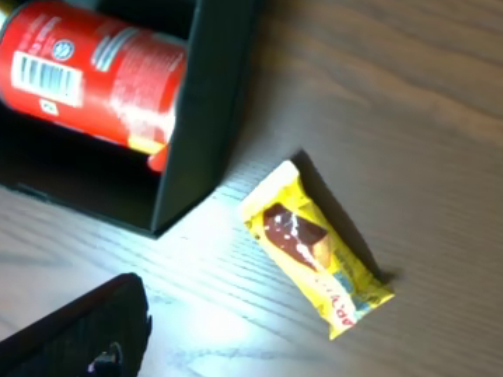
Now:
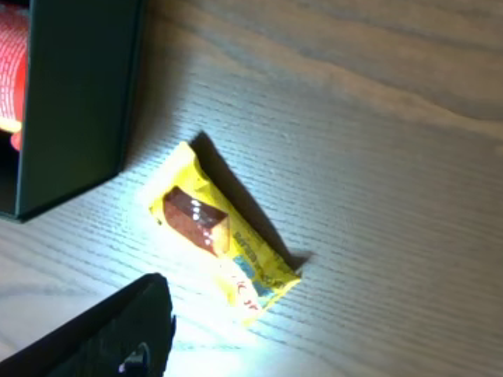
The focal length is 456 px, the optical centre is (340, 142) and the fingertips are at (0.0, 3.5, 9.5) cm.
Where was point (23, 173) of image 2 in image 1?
[163, 192]
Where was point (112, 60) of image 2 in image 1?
[228, 82]
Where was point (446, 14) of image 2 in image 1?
out of view
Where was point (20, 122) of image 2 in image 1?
[161, 144]
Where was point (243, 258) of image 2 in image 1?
[343, 274]
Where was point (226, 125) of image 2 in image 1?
[326, 146]
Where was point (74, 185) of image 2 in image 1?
[188, 201]
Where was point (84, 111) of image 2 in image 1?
[206, 132]
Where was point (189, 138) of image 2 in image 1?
[289, 156]
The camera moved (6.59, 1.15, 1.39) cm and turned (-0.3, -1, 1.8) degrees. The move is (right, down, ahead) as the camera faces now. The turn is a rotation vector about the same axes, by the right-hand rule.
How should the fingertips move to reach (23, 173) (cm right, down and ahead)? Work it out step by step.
Match in image 1: (163, 192)
Lens distortion: small
Corrected for the turn = (163, 192) rotated by (0.3, 1, -1.8) degrees = (174, 195)
Disparity in x = 174 - 23 = 151 px
Pixels from centre = 174 - 340 = -166 px
Depth = (focal length * move right - pixels from centre * move ahead) / disparity = (456 * 6.59 - (-166) * 1.39) / 151 = (3005.04 - (-230.74)) / 151 = 3235.78 / 151 = 21.4 cm
Right of the camera ≈ -15.0 cm
Down from the camera ≈ 1.5 cm
From the fingertips = (right, down, depth) - fingertips = (-15.0, 1.5, 21.4) - (0.0, 3.5, 9.5) = (-15.0, -2.0, 11.9) cm
Between the fingers? no
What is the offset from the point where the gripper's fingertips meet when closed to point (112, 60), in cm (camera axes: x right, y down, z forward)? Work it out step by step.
Match in image 1: (228, 82)
Lens distortion: small
Corrected for the turn = (228, 82) rotated by (0.3, 1, -1.8) degrees = (234, 83)
Disparity in x = 234 - 112 = 122 px
Pixels from centre = 234 - 340 = -106 px
Depth = (focal length * move right - pixels from centre * move ahead) / disparity = (456 * 6.59 - (-106) * 1.39) / 122 = (3005.04 - (-147.34)) / 122 = 3152.38 / 122 = 25.8 cm
Right of the camera = (x - centre x) * depth / focal length = (112 - 340) * 25.8 / 456 = -12.9 cm
Down from the camera = (y - centre y) * depth / focal length = (60 - 142) * 25.8 / 456 = -4.6 cm
From the fingertips = (right, down, depth) - fingertips = (-12.9, -4.6, 25.8) - (0.0, 3.5, 9.5) = (-12.9, -8.1, 16.3) cm
Between the fingers? no
